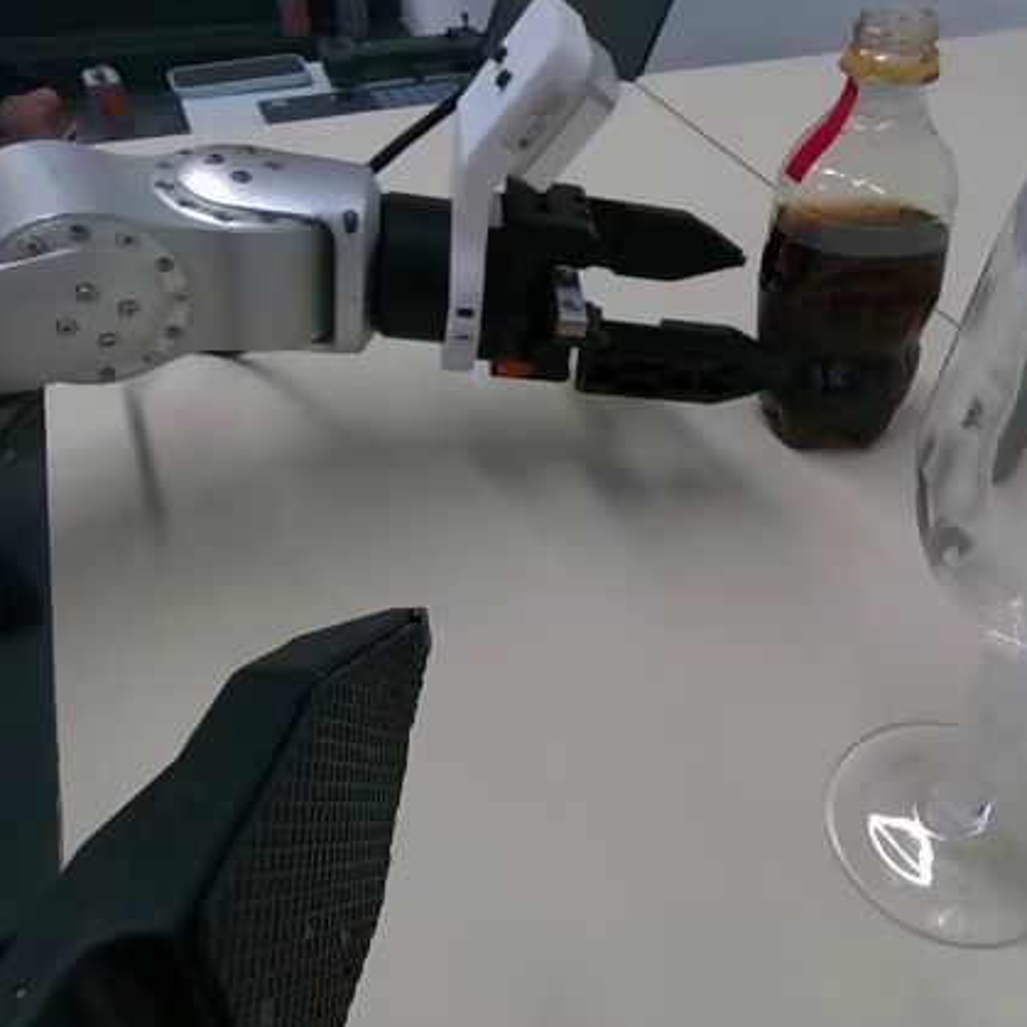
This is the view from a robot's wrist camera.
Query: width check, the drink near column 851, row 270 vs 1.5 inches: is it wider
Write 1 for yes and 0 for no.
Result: 1
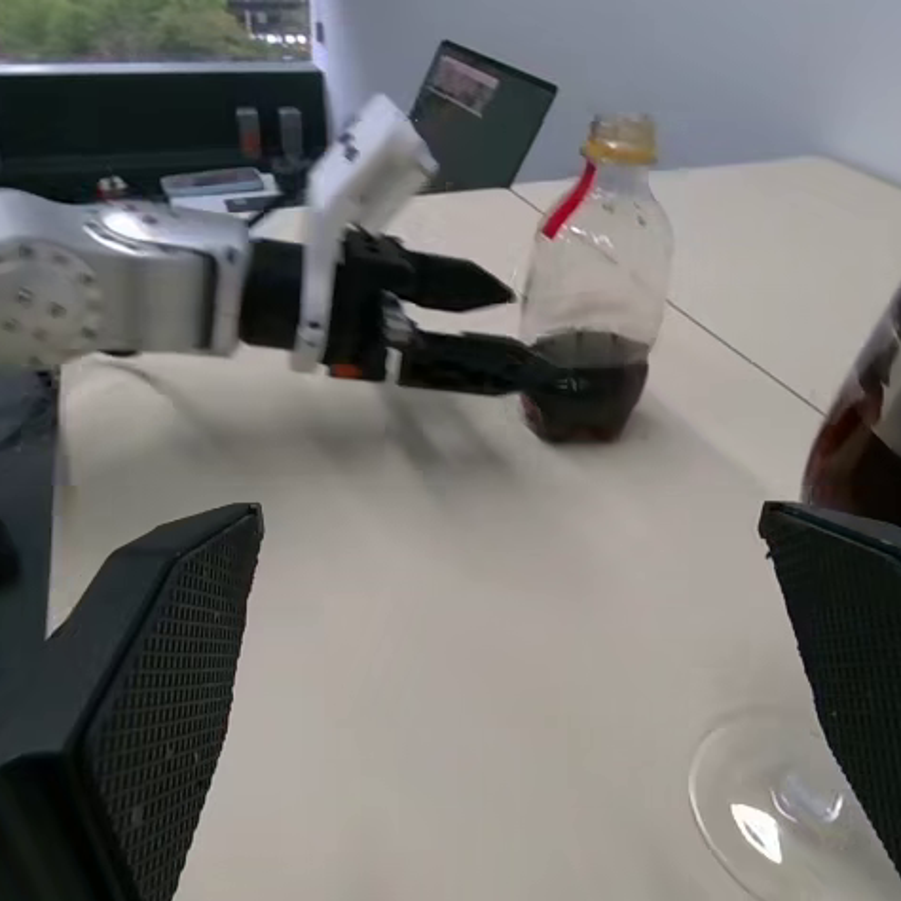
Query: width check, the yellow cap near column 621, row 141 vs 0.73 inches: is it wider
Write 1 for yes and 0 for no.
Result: 1
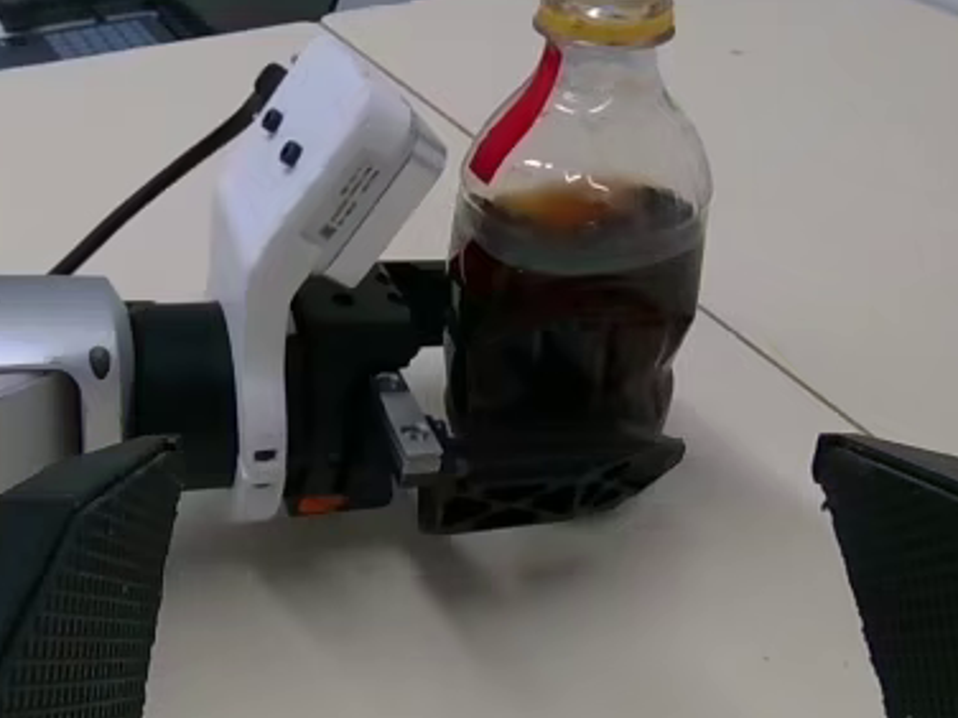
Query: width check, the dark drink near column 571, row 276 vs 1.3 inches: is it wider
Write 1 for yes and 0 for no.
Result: 1
